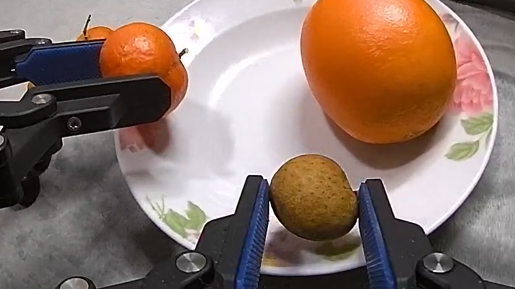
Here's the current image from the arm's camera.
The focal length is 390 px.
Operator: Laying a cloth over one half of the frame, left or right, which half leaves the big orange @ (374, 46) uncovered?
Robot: left
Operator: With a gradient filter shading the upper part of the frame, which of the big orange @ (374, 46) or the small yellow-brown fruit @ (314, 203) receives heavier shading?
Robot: the big orange
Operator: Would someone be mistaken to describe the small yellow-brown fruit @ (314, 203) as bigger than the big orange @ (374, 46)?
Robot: yes
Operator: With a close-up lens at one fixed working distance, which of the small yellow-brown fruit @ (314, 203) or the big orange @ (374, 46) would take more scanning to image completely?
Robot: the big orange
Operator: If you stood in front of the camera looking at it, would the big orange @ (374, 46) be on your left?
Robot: yes
